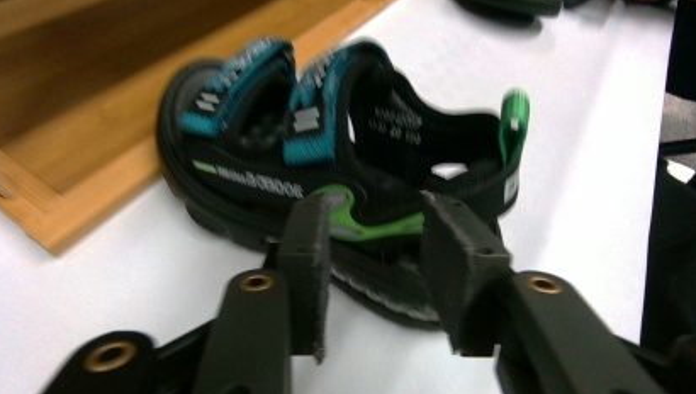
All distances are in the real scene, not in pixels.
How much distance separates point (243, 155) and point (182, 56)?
152 mm

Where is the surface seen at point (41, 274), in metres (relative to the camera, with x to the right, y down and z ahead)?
(-0.138, 0.035, 0.163)

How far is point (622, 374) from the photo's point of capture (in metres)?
0.049

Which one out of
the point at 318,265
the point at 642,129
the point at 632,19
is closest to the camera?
the point at 318,265

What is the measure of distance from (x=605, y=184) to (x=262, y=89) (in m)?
0.227

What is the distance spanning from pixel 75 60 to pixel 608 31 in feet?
1.524

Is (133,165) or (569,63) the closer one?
(133,165)

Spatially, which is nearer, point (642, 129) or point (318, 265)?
point (318, 265)

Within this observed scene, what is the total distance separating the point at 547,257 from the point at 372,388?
0.122m

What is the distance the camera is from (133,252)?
17.4 cm

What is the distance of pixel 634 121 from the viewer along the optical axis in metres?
0.288

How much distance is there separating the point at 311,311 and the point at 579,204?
0.219 meters

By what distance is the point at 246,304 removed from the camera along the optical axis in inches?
2.44

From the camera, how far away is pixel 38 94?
0.218 metres

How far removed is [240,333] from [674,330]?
1.097 feet

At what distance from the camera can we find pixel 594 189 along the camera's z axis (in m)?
0.240

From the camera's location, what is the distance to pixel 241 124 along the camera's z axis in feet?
0.510

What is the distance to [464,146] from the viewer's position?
159 mm

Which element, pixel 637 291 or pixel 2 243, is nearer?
pixel 2 243

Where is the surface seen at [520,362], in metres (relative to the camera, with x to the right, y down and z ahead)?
(0.032, 0.030, 0.067)

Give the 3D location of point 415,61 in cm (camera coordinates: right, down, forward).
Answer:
(5.3, -10.8, 29.5)

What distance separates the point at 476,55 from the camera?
31.2 centimetres

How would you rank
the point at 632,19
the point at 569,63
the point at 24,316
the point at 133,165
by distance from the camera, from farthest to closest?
the point at 632,19 → the point at 569,63 → the point at 133,165 → the point at 24,316
